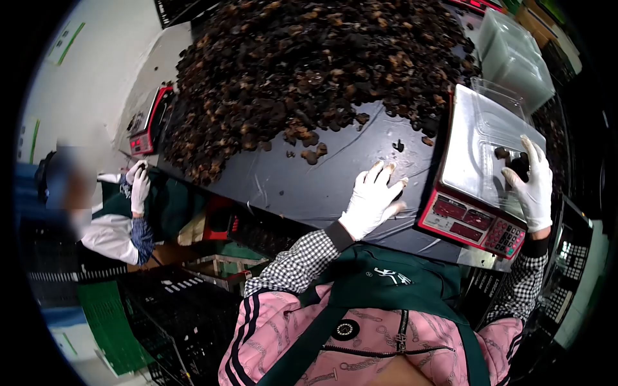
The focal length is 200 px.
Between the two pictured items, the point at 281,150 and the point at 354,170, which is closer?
the point at 354,170

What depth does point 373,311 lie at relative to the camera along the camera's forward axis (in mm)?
207

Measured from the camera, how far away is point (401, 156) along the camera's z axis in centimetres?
41.1

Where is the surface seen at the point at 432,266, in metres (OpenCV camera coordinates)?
(0.278, 0.182, 0.382)

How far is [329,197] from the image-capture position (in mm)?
449

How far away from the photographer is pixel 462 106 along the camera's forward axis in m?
0.283

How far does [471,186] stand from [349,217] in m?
0.249

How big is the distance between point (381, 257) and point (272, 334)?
0.293m

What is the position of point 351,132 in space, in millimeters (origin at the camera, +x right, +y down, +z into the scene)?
(84, -134, 445)

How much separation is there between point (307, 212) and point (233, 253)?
4.105ft

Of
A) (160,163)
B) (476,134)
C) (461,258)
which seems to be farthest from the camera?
(160,163)

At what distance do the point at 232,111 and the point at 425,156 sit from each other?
1.609ft

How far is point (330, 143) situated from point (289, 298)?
1.123 ft

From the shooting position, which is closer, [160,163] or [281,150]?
[281,150]

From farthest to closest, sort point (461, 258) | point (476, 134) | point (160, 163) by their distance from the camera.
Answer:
point (160, 163), point (461, 258), point (476, 134)

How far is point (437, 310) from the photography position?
198 mm

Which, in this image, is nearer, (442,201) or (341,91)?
(442,201)

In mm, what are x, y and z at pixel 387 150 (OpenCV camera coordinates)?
(163, -88, 419)

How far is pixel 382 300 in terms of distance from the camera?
0.225 metres

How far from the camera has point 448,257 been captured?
36.0 cm

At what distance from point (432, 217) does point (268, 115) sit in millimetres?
429

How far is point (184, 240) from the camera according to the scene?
82.9cm

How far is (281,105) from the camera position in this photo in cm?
43.1
